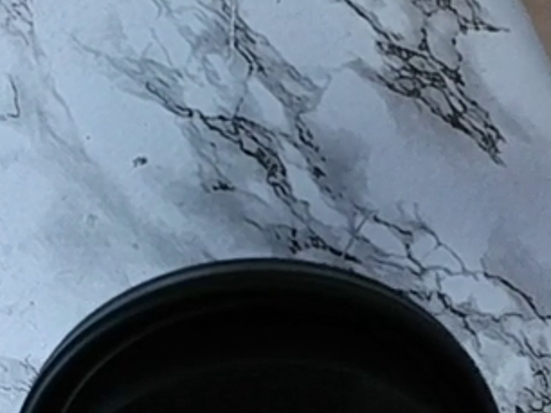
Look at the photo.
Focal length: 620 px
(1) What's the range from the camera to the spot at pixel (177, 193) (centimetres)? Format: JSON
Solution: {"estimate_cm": 22.8}
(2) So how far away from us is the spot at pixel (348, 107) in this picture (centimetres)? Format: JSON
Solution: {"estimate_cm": 23.8}
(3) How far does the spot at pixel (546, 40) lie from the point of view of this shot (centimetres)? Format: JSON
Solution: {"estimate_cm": 23.8}
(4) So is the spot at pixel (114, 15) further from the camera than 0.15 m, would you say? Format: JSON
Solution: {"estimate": true}
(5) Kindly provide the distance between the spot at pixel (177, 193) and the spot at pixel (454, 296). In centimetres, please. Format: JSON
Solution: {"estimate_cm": 11.6}
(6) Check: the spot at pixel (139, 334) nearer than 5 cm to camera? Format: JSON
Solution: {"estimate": false}
